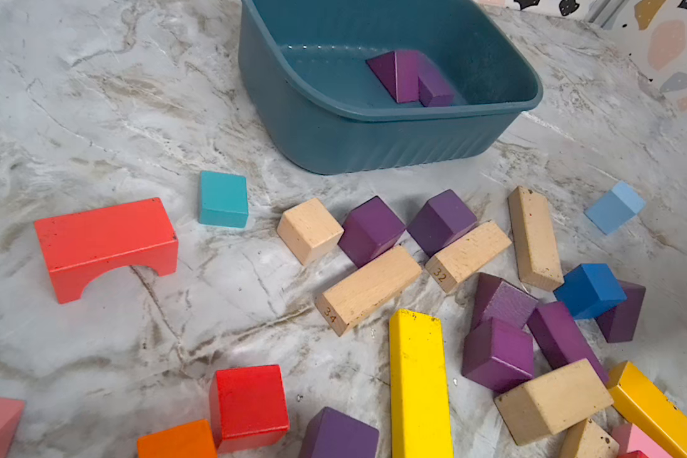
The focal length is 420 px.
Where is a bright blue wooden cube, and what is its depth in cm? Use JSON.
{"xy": [223, 188], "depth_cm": 25.3}
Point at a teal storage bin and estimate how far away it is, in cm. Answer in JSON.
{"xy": [327, 15], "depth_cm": 36.7}
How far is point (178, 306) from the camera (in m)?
0.224
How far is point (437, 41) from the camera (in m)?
0.411
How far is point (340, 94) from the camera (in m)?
0.356
